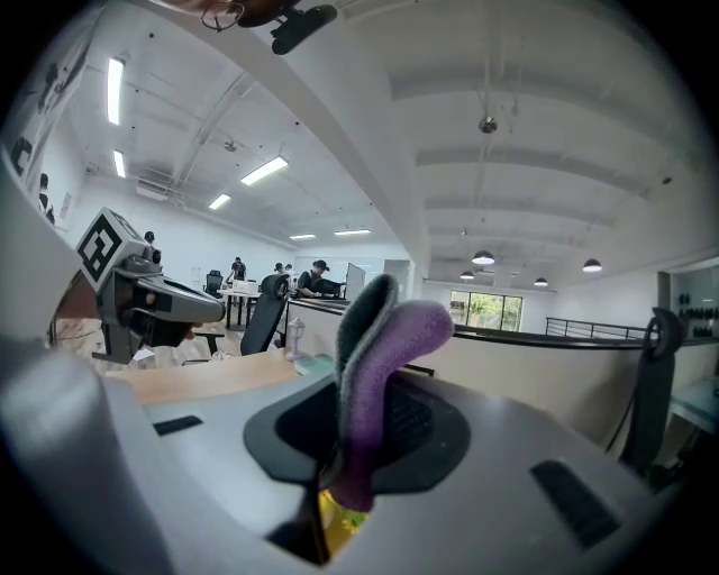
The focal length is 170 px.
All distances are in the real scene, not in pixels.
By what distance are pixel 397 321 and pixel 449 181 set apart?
395.7 centimetres

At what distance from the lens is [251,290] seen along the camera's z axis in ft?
10.023

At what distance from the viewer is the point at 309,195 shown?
4.047 metres

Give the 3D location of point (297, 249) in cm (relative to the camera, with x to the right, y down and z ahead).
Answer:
(-242.8, -128.8, 620.8)

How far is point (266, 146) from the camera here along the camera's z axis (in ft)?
7.795

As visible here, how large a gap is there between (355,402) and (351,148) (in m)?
1.490

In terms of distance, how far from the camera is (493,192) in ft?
9.137

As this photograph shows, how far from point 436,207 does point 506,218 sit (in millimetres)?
1831

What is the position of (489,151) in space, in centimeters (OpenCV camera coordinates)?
(213.2, -219.4, 195.8)

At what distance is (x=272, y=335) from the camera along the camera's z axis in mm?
856

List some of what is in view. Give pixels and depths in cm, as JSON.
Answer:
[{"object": "cloth", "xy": [376, 377], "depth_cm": 7.7}]

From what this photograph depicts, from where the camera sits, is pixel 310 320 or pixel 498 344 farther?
pixel 310 320

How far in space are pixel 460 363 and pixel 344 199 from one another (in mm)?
4445

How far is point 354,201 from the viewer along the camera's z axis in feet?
13.719

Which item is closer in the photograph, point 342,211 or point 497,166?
point 497,166

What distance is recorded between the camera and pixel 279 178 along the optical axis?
3305 millimetres

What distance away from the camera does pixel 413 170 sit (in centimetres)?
281.6

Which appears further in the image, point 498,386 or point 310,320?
point 310,320
